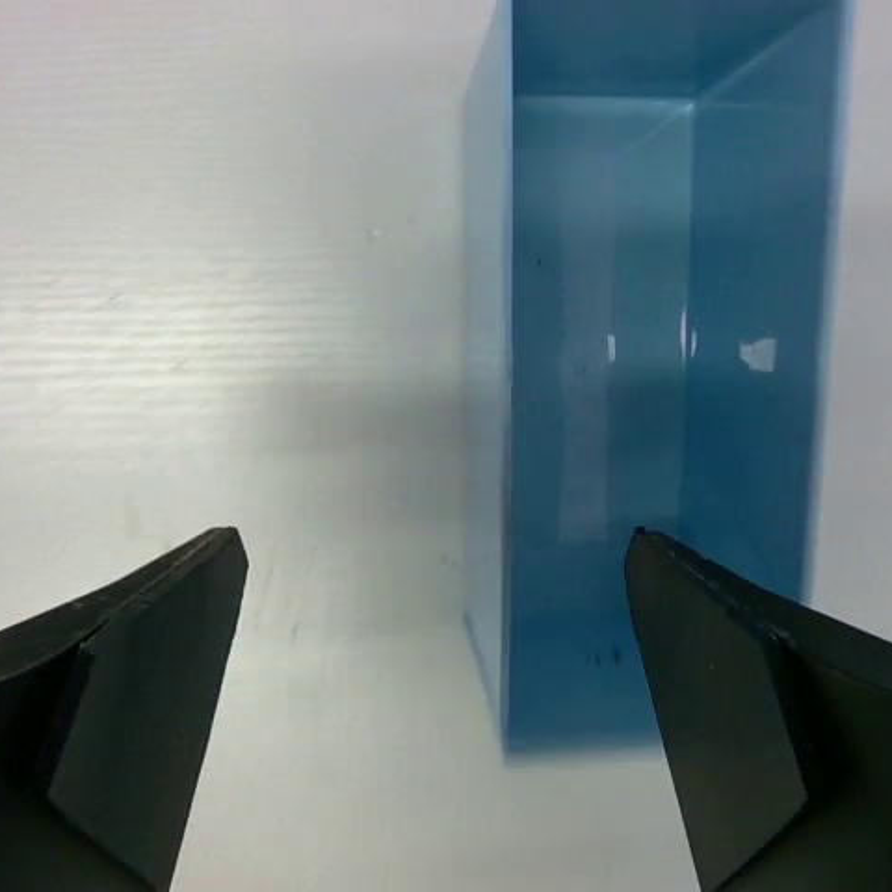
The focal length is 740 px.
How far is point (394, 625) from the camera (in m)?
0.247
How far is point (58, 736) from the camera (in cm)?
8.0
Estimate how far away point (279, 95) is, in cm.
22.4
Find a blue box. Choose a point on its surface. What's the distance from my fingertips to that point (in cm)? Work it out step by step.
Where the fingertips would meet: pixel (430, 545), depth ~ 14.9 cm
Blue box: pixel (653, 138), depth ~ 23.1 cm
Forward = object depth - fingertip depth = 23.1 - 14.9 = 8.2 cm
Right of the fingertips ~ 7.1 cm
Down from the fingertips ~ -11.8 cm
Straight-line distance = sqrt(forward**2 + right**2 + down**2) = sqrt(8.2**2 + 7.1**2 + (-11.8)**2) = 16.0 cm
